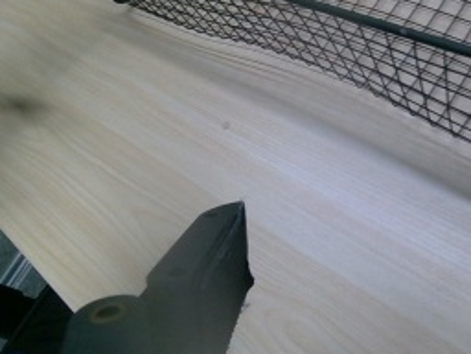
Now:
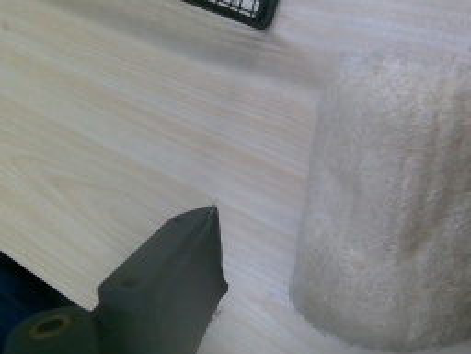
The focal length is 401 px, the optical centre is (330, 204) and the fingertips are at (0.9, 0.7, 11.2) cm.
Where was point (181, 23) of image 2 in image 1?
[440, 161]
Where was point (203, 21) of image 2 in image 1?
[468, 166]
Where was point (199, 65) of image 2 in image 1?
[455, 202]
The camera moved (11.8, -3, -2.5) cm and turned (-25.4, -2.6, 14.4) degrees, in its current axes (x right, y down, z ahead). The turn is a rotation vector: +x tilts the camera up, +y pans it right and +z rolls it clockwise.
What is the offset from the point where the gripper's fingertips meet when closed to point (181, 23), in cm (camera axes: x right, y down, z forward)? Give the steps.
Match in image 1: (440, 161)
Lens distortion: small
With the camera's turn undone = (440, 161) rotated by (25.4, 2.6, -14.4) degrees = (440, -79)
Parallax in x = 440 - 181 = 259 px
Pixels from centre = 440 - 330 = 110 px
Depth = (focal length * move right - pixels from centre * move ahead) / parallax = (401 * 11.8 - 110 * (-2.5)) / 259 = (4731.8 - (-275)) / 259 = 5006.8 / 259 = 19.3 cm
Right of the camera = (x - centre x) * depth / focal length = (181 - 330) * 19.3 / 401 = -7.2 cm
Down from the camera = (y - centre y) * depth / focal length = (23 - 204) * 19.3 / 401 = -8.7 cm
Offset = (right, down, depth) - fingertips = (-7.2, -8.7, 19.3) - (0.9, 0.7, 11.2) = (-8.1, -9.4, 8.1) cm
Between the fingers? no
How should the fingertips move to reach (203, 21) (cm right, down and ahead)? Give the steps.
Match in image 1: (468, 166)
Lens distortion: small
With the camera's turn undone = (468, 166) rotated by (25.4, 2.6, -14.4) degrees = (474, -82)
Parallax in x = 474 - 203 = 271 px
Pixels from centre = 474 - 330 = 144 px
Depth = (focal length * move right - pixels from centre * move ahead) / parallax = (401 * 11.8 - 144 * (-2.5)) / 271 = (4731.8 - (-360)) / 271 = 5091.8 / 271 = 18.8 cm
Right of the camera = (x - centre x) * depth / focal length = (203 - 330) * 18.8 / 401 = -6.0 cm
Down from the camera = (y - centre y) * depth / focal length = (21 - 204) * 18.8 / 401 = -8.6 cm
Offset = (right, down, depth) - fingertips = (-6.0, -8.6, 18.8) - (0.9, 0.7, 11.2) = (-6.9, -9.3, 7.6) cm
Between the fingers? no
